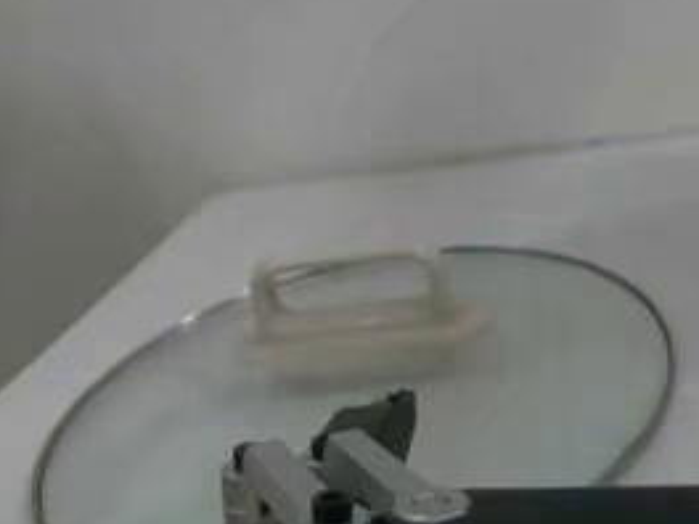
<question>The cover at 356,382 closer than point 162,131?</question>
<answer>Yes.</answer>
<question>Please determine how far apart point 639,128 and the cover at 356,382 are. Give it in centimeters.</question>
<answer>Approx. 39.0 centimeters.</answer>
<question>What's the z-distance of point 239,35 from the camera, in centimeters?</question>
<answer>Approx. 73.7 centimeters.</answer>
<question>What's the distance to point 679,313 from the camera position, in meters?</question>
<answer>Approx. 0.414 meters.</answer>
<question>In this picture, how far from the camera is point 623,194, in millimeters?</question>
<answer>Approx. 581 millimeters.</answer>
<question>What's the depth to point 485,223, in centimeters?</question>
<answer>Approx. 58.4 centimeters.</answer>
